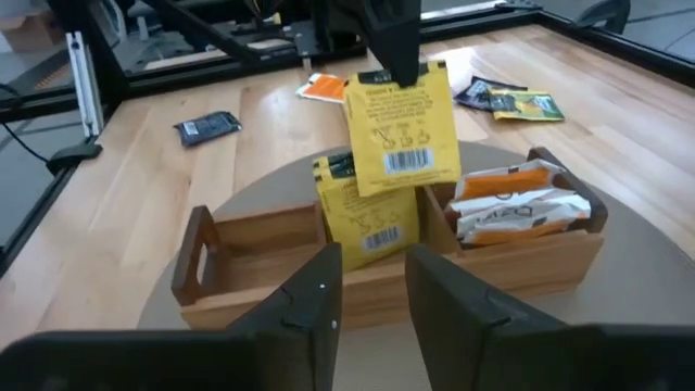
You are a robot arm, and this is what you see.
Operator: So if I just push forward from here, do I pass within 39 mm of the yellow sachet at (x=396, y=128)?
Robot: Yes.
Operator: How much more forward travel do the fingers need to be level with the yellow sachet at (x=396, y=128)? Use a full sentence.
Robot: The gripper's remaining advance to be level with the yellow sachet at (x=396, y=128) is 122 mm.
